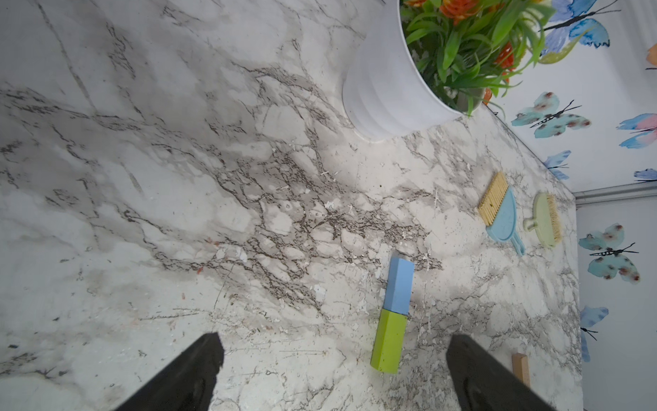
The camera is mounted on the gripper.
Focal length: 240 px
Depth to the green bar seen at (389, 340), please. Roughly 271 millimetres
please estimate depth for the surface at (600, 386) Roughly 575 millimetres
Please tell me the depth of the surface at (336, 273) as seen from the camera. Roughly 265 millimetres
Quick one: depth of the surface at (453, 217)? Roughly 380 millimetres
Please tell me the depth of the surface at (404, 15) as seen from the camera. Roughly 199 millimetres
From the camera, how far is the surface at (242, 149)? Roughly 231 millimetres
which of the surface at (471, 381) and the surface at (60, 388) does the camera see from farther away The surface at (60, 388)
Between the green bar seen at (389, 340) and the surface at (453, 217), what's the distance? Roughly 212 millimetres
